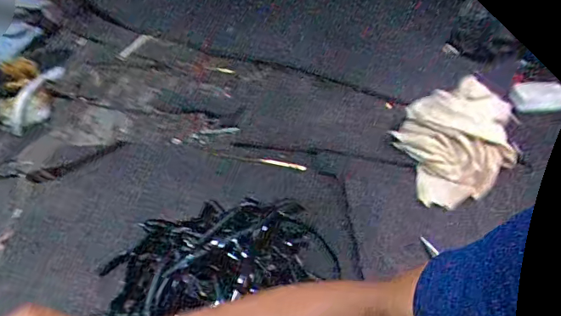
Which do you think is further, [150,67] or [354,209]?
[150,67]

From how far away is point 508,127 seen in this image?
1.017 metres

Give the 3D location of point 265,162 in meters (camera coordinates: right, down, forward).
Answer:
(-0.032, 0.010, 1.028)

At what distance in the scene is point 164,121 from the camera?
3.819 ft

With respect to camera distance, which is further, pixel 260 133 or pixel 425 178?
pixel 260 133

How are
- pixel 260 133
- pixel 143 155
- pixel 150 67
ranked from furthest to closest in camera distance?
pixel 150 67
pixel 260 133
pixel 143 155

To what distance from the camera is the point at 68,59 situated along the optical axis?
4.655ft

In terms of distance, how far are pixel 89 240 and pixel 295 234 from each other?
0.385 metres

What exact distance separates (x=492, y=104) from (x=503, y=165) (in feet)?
0.449

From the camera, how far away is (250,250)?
79.6cm

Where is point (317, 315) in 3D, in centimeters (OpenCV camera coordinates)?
(3.4, 14.6, 43.8)

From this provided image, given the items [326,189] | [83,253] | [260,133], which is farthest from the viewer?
[260,133]

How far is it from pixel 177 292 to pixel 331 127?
0.556 meters

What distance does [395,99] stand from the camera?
1.167 meters

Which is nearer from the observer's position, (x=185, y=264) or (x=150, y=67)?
(x=185, y=264)

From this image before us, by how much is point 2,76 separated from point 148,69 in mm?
369

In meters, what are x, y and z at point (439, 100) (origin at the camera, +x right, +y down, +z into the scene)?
(0.365, -0.131, 1.079)

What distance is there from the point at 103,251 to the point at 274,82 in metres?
0.561

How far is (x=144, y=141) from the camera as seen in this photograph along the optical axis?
3.608 ft

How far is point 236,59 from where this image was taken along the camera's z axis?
122.8 centimetres

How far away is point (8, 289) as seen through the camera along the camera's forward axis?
85.4 cm

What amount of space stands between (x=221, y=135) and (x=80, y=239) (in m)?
0.401

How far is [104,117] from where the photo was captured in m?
1.160
